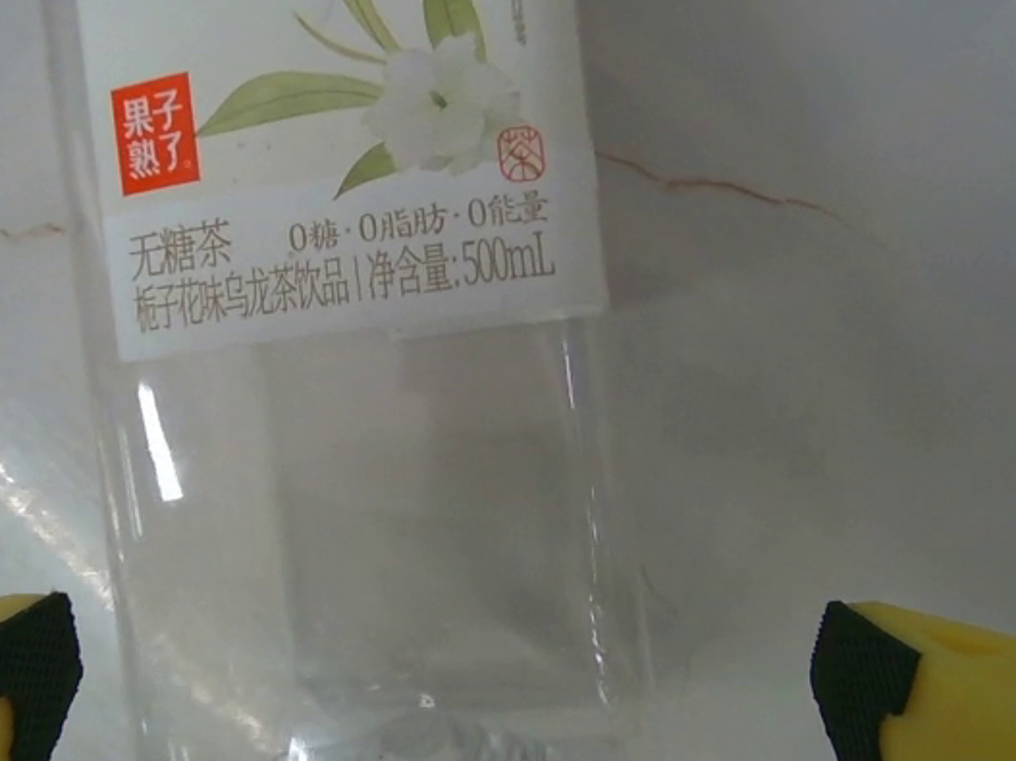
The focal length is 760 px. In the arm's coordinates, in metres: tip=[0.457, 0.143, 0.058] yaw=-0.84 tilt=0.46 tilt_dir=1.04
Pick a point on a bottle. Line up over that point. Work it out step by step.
Bottle: at (324, 122)
Where the gripper would land: (478, 544)
Error right in the picture: about -0.013 m
Error up in the picture: about 0.061 m
Picture right, in the arm's axes = (cos(yaw), sin(yaw)) = (cos(-0.84), sin(-0.84)) = (0.667, -0.745)
Picture up, in the arm's axes = (-sin(yaw), cos(yaw)) = (0.745, 0.667)
Move = error right * picture right + error up * picture up = -0.013 * (0.667, -0.745) + 0.061 * (0.745, 0.667) = (0.037, 0.050) m
New position = tip + move = (0.457, 0.143) + (0.037, 0.050) = (0.494, 0.193) m
Length of the move = sqrt(0.037^2 + 0.050^2) = 0.062 m
Lined up before the move (within 0.02 m)? 0.062 >= 0.02, so no
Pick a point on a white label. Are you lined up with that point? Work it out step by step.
White label: at (336, 83)
Where the gripper would land: (478, 544)
Error right in the picture: about -0.011 m
Error up in the picture: about 0.065 m
Picture right, in the arm's axes = (cos(yaw), sin(yaw)) = (cos(-0.84), sin(-0.84)) = (0.667, -0.745)
Picture up, in the arm's axes = (-sin(yaw), cos(yaw)) = (0.745, 0.667)
Move = error right * picture right + error up * picture up = -0.011 * (0.667, -0.745) + 0.065 * (0.745, 0.667) = (0.041, 0.052) m
New position = tip + move = (0.457, 0.143) + (0.041, 0.052) = (0.498, 0.195) m
Length of the move = sqrt(0.041^2 + 0.052^2) = 0.066 m
Lined up (within 0.02 m)? 0.066 >= 0.02, so no
